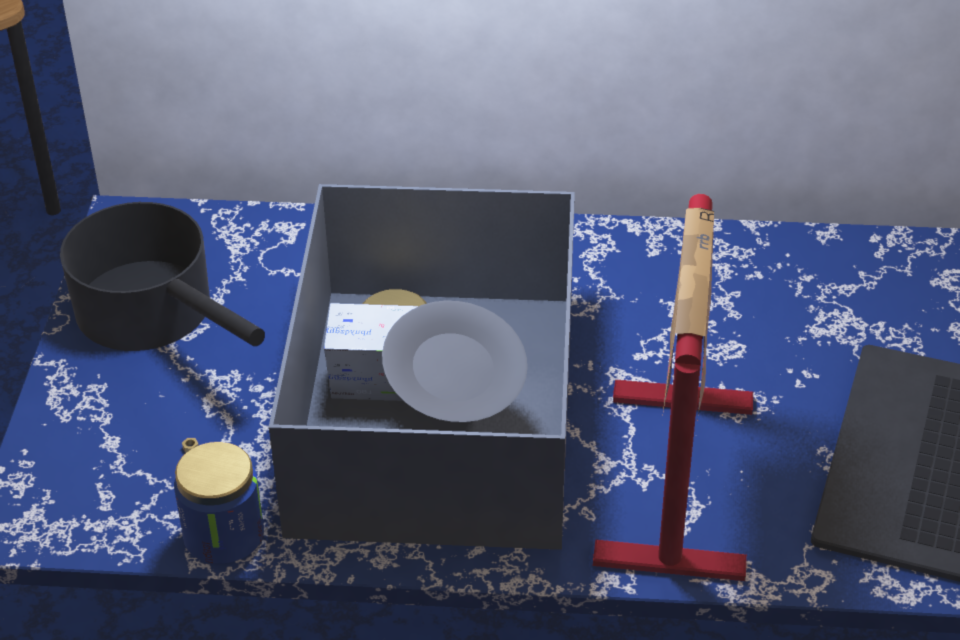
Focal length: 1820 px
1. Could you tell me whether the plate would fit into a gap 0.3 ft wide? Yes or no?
No.
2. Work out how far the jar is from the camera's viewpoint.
6.1 ft.
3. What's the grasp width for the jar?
0.3 ft.
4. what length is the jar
0.4 ft.
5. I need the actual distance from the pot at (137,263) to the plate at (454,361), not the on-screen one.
1.7 ft.
